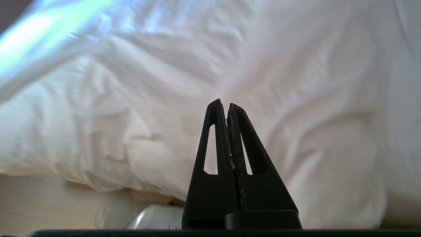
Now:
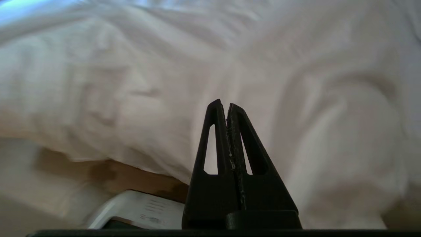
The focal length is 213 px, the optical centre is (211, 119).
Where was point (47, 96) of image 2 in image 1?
[64, 146]
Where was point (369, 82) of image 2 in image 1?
[347, 119]
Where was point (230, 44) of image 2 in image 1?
[217, 74]
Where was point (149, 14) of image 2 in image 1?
[137, 45]
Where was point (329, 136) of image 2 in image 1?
[312, 182]
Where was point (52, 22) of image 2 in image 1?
[49, 65]
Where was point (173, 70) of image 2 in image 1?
[168, 112]
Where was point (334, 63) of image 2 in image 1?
[312, 107]
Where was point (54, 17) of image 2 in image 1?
[50, 59]
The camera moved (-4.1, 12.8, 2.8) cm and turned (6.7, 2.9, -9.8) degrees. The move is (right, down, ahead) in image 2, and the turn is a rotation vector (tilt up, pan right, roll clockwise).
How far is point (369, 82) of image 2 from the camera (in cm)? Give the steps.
Same point in image 1: (347, 119)
Lens distortion: small
Without the rotation = (347, 119) rotated by (-6.7, -2.9, 9.8) degrees = (330, 165)
Disparity in y = 165 - 82 = 83 px
Pixels from centre = 165 - 119 = 46 px
Depth = (focal length * move down - pixels from centre * move ahead) / disparity = (213 * 12.8 - 46 * 2.8) / 83 = (2726.4 - 128.8) / 83 = 2597.6 / 83 = 31.3 cm
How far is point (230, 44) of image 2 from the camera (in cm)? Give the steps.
Same point in image 1: (217, 74)
Lens distortion: small
Without the rotation = (217, 74) rotated by (-6.7, -2.9, 9.8) degrees = (212, 100)
Disparity in y = 100 - 44 = 56 px
Pixels from centre = 100 - 119 = -19 px
Depth = (focal length * move down - pixels from centre * move ahead) / disparity = (213 * 12.8 - (-19) * 2.8) / 56 = (2726.4 - (-53.2)) / 56 = 2779.6 / 56 = 49.6 cm
